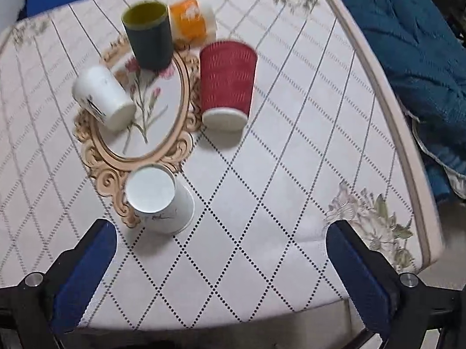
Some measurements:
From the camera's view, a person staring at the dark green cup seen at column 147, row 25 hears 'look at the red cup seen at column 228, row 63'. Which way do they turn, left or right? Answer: right
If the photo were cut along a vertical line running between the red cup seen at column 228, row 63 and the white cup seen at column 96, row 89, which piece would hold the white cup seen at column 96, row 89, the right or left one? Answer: left
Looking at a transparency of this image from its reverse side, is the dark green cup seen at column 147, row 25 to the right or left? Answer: right
